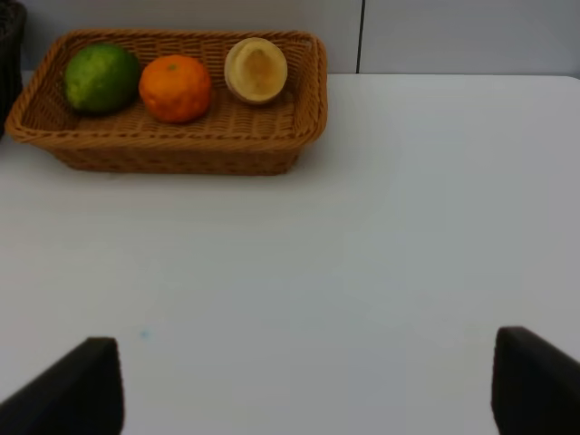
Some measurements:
In the real world, the longest dimension of the tan basket near column 182, row 146 is about 0.317 m.
The depth of the tan basket near column 182, row 146 is 0.534 m.
